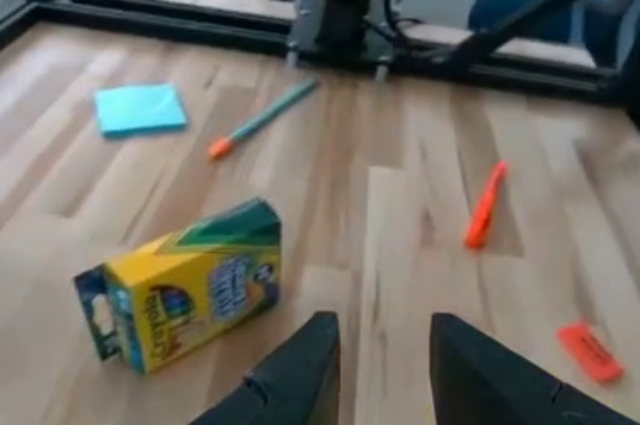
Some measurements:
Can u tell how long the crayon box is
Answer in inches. roughly 4.8 inches
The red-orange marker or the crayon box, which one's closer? the crayon box
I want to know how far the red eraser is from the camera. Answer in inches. roughly 15.1 inches
